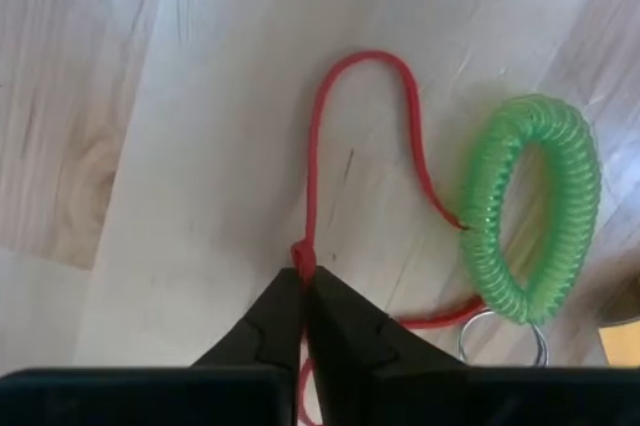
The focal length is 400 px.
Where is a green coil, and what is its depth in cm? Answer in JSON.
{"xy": [534, 119], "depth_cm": 9.5}
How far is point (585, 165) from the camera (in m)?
0.098
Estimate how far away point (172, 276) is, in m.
0.110
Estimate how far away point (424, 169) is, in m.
0.101
